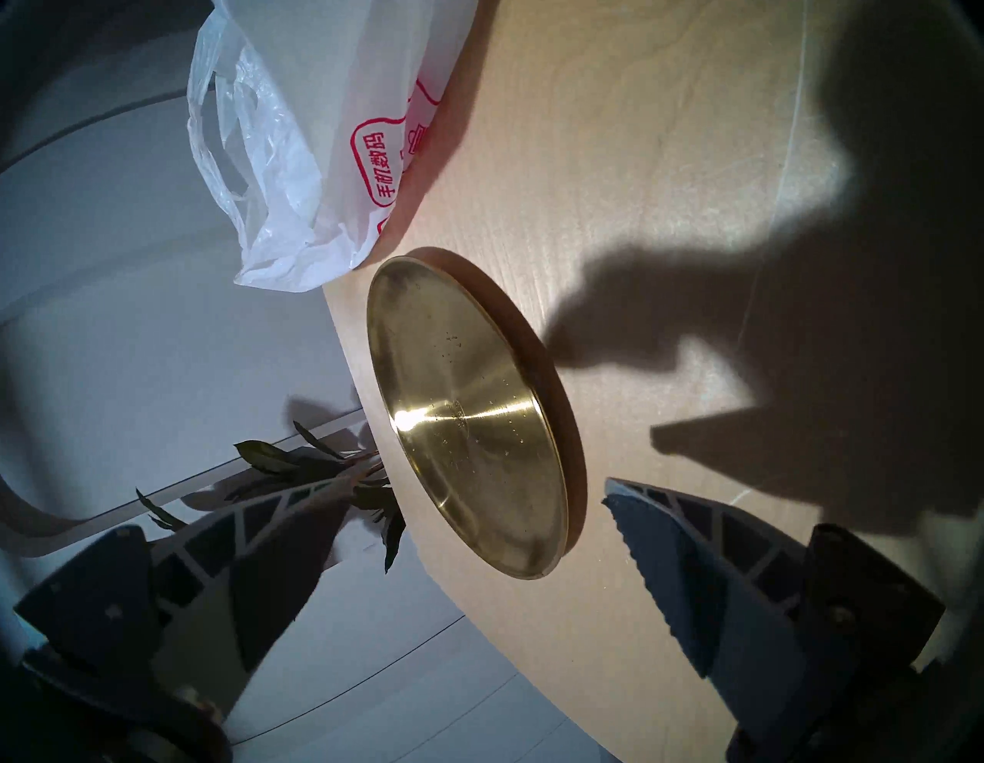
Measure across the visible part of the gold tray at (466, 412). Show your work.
Actual size ≈ 20.8 cm
Opposite edges: (383, 263), (551, 569)
Size in the image = sqrt((551 - 383)^2 + (569 - 263)^2) = 349 px
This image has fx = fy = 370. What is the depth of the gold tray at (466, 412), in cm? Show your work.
Depth = focal length * actual size / size in the image = 370 * 20.8 / 349 = 22.1 cm
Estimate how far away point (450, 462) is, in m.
0.29
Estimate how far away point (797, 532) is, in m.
0.10
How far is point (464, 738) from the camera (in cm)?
160.2
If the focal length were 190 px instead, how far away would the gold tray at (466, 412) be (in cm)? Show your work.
Depth = focal length * actual size / size in the image = 190 * 20.8 / 349 = 11.3 cm
